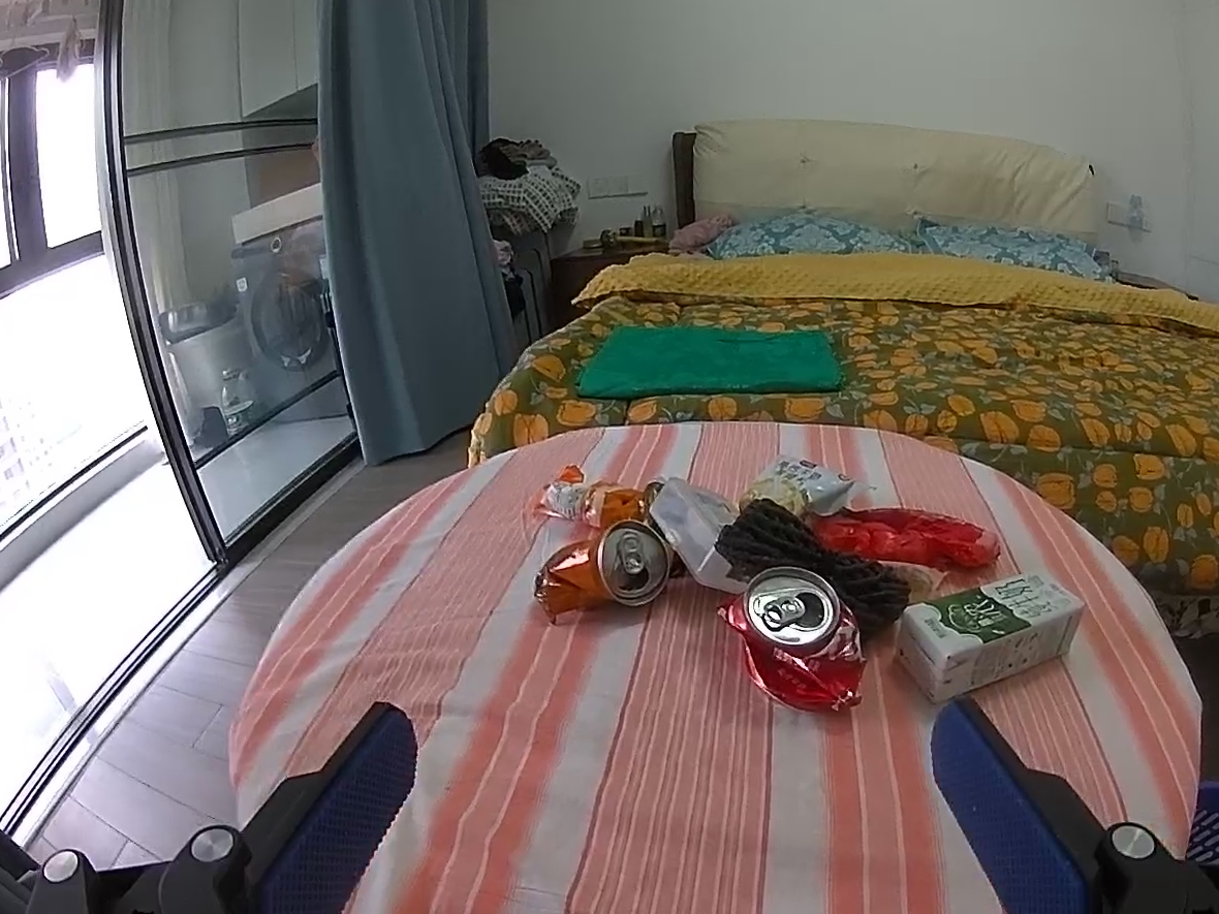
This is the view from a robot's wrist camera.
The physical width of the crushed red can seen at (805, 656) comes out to 2.5 inches.
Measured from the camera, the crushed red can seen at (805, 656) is 12.9 inches away.
